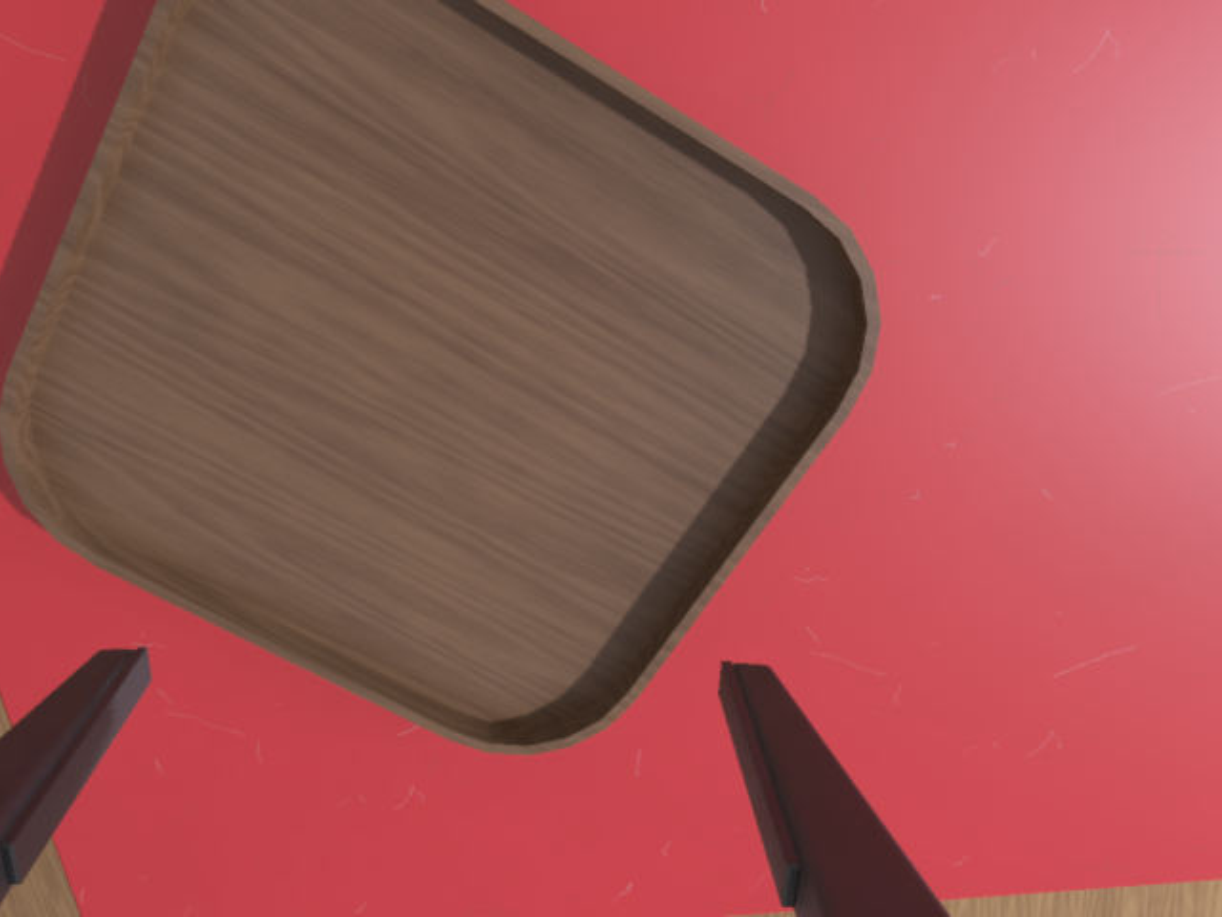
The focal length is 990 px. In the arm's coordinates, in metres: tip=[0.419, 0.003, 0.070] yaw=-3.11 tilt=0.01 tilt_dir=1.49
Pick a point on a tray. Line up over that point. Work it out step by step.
Tray: pixel (428, 356)
Going straight down, the gripper lands at: (486, 364)
Offset right in the image ~ -0.013 m
Offset up in the image ~ 0.001 m
Image right, in the arm's axes = (cos(yaw), sin(yaw)) = (cos(-3.11), sin(-3.11)) = (-1.000, -0.032)
Image up, in the arm's axes = (-sin(yaw), cos(yaw)) = (0.032, -1.000)
Move = offset right * image right + offset up * image up = -0.013 * (-1.000, -0.032) + 0.001 * (0.032, -1.000) = (0.013, -0.001) m
New position = tip + move = (0.419, 0.003) + (0.013, -0.001) = (0.432, 0.002) m
Length of the move = sqrt(0.013**2 + (-0.001)**2) = 0.013 m
Lined up before moving (within 0.02 m)? 0.013 < 0.02, so yes
